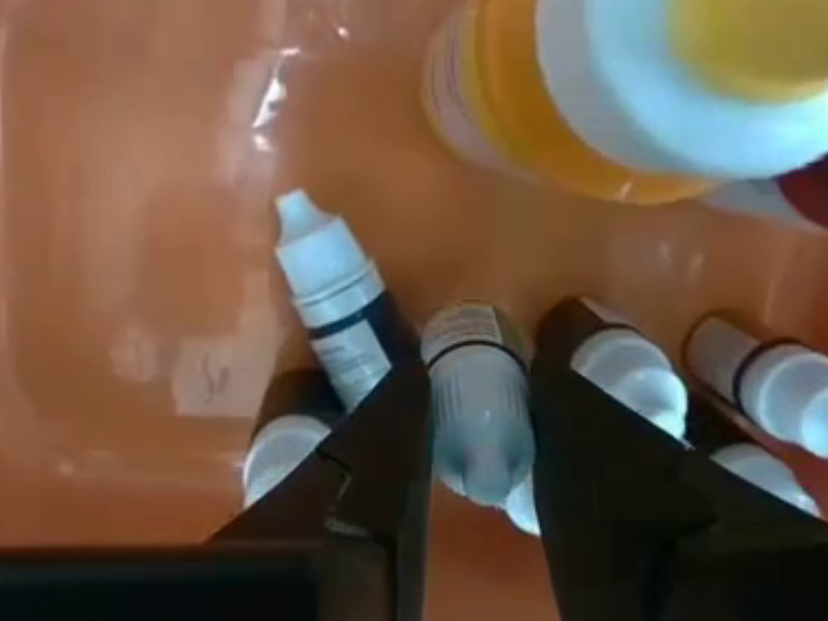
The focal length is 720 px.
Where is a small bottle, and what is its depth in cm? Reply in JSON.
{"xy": [771, 377], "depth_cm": 13.1}
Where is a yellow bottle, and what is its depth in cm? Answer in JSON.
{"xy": [674, 45], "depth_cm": 5.1}
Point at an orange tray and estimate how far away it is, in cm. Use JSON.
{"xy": [47, 69], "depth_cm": 13.8}
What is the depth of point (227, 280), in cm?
15.0
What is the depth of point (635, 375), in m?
0.121
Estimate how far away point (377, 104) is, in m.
0.146
